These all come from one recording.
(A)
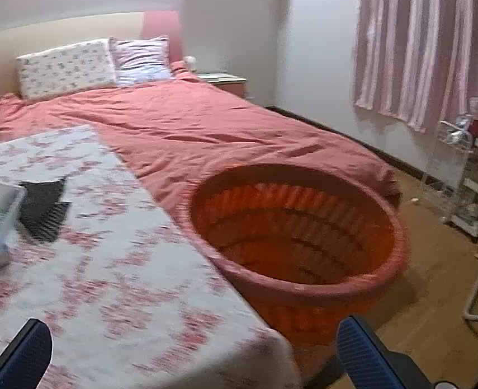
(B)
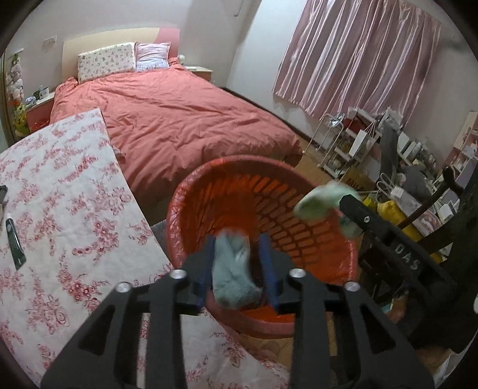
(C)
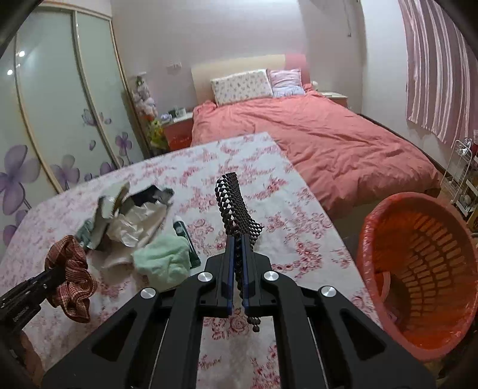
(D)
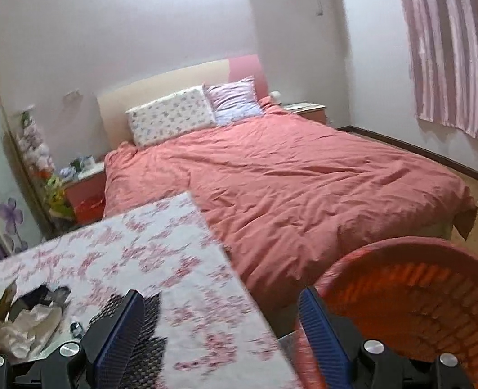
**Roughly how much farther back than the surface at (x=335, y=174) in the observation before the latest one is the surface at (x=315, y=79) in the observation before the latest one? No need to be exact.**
1.4 m

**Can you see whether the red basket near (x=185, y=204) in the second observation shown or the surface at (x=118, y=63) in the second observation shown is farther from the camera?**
the surface at (x=118, y=63) in the second observation shown

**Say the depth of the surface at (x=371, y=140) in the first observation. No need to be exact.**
2.7 m

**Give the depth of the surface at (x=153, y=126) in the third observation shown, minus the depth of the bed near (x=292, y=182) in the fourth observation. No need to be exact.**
0.9 m

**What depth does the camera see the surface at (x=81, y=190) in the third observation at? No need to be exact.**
0.4 m

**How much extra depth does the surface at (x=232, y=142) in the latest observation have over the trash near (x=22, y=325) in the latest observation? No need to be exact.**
1.6 m

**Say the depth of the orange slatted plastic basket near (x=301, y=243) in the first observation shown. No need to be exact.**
0.6 m

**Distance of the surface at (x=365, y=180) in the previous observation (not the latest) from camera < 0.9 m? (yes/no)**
yes

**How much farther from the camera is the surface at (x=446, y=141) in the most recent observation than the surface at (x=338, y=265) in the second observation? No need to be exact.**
1.7 m

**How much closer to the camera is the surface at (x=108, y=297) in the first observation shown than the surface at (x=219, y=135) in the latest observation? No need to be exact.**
1.7 m

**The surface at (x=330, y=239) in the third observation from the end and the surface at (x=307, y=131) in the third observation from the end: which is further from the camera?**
the surface at (x=307, y=131) in the third observation from the end

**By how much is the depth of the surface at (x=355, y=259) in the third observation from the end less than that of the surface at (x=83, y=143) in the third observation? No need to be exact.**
0.9 m

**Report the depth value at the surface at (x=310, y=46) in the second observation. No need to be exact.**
1.6 m

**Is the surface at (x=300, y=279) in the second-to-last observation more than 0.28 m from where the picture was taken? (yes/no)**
no

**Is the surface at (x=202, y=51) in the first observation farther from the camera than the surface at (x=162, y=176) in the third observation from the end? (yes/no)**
yes

